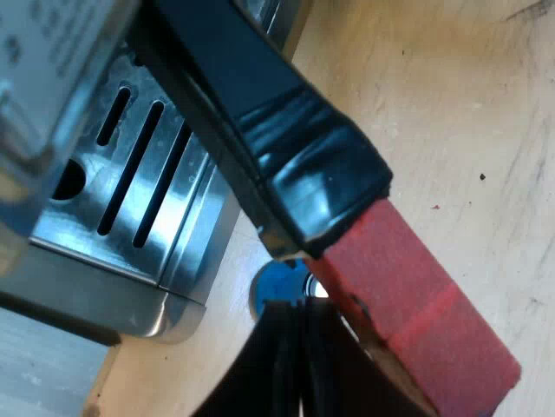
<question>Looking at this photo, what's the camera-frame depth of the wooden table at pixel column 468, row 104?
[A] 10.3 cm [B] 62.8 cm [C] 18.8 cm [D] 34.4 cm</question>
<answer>[D]</answer>
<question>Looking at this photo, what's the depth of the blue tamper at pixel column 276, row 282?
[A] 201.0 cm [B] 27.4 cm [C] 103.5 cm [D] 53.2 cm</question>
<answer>[B]</answer>
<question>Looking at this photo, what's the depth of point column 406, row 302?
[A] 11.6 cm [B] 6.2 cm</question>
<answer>[A]</answer>
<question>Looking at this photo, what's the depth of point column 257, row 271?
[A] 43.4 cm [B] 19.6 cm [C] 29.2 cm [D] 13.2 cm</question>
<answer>[C]</answer>
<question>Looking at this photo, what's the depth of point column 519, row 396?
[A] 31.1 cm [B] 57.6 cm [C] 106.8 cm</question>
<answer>[A]</answer>
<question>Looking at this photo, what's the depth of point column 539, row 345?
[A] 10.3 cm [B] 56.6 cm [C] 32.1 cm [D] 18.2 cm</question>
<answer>[C]</answer>
